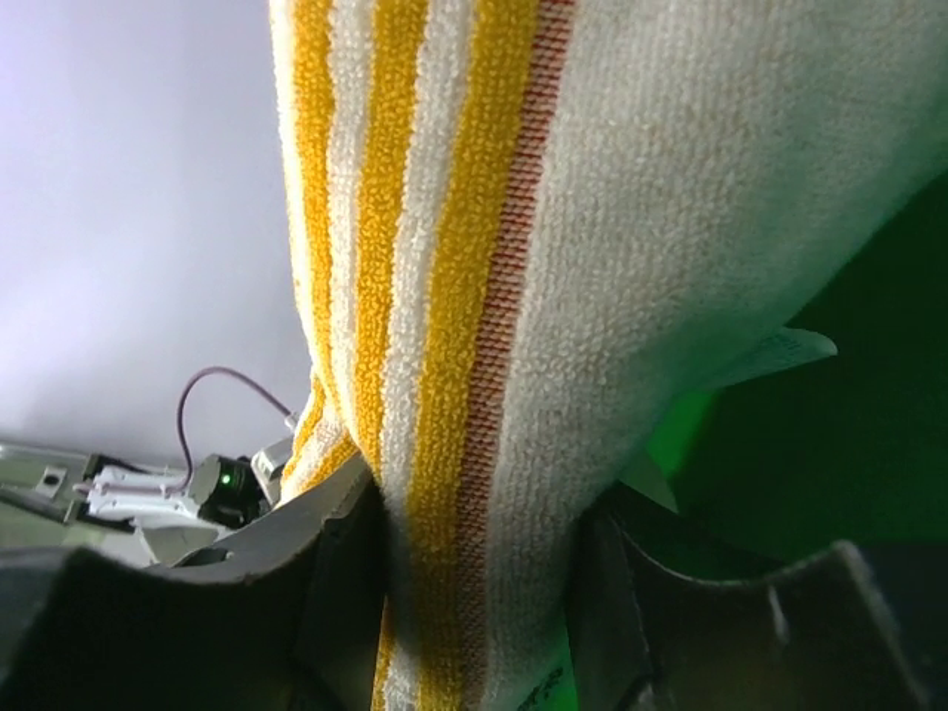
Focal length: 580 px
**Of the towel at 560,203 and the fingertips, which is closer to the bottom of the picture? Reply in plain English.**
The fingertips are nearer the bottom of the picture than the towel at 560,203.

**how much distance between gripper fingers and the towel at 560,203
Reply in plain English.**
The separation between the fingertips and the towel at 560,203 measures 3.2 inches.

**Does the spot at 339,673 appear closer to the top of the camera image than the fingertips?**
No.

